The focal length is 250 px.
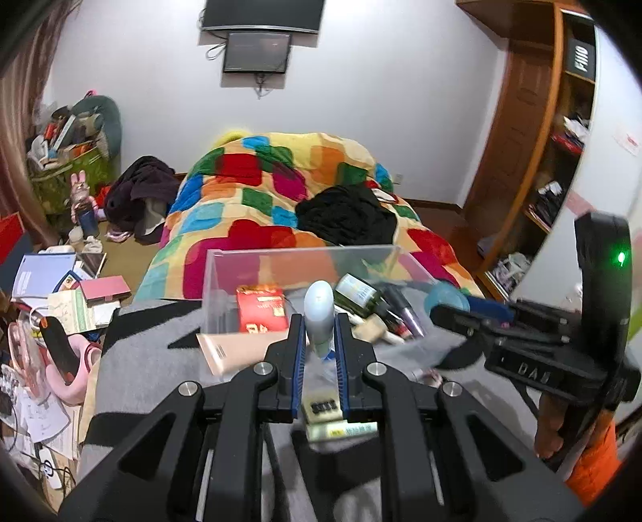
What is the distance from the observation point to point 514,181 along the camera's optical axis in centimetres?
154.6

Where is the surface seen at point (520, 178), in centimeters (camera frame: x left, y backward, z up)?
(-165.5, -147.8, 67.0)

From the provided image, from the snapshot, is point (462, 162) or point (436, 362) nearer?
point (436, 362)

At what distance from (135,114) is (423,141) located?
2219 millimetres

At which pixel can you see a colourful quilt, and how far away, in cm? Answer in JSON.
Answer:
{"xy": [261, 192], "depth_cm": 72.1}

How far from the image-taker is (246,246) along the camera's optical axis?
489mm

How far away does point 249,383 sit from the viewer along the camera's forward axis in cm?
6.9

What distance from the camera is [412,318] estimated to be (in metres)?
0.29

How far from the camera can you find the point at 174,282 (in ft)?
1.28

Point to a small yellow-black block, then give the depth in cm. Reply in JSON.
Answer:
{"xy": [321, 407], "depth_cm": 18.7}

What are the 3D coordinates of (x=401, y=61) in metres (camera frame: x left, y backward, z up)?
(-0.582, -1.293, 1.435)

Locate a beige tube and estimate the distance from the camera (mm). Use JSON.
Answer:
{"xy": [232, 351], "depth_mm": 163}

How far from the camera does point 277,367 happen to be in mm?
80

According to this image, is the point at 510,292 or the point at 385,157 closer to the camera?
the point at 510,292

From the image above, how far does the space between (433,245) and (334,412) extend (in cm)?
64.8

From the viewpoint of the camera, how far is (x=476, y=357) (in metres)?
0.27

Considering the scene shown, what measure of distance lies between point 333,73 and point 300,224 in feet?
4.24

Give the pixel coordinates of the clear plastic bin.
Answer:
(225,261)

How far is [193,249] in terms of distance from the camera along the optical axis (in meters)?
0.45

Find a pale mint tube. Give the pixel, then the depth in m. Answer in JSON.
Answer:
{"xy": [318, 313], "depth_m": 0.115}

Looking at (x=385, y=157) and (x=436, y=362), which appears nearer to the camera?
(x=436, y=362)

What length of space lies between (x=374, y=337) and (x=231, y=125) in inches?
64.14
